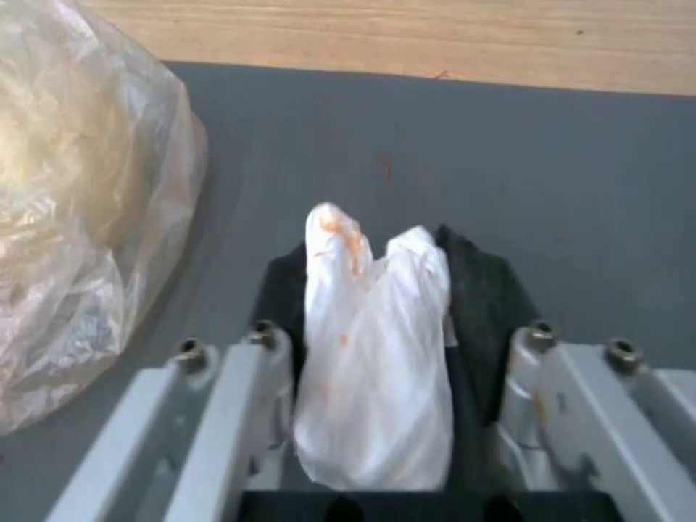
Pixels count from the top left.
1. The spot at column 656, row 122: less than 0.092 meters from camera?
No.
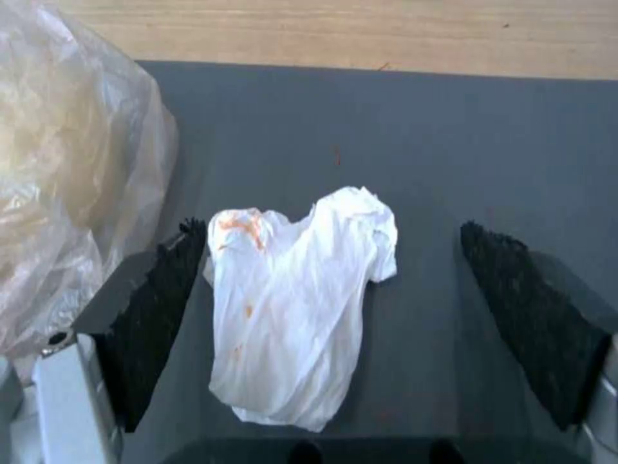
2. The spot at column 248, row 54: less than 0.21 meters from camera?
Yes.
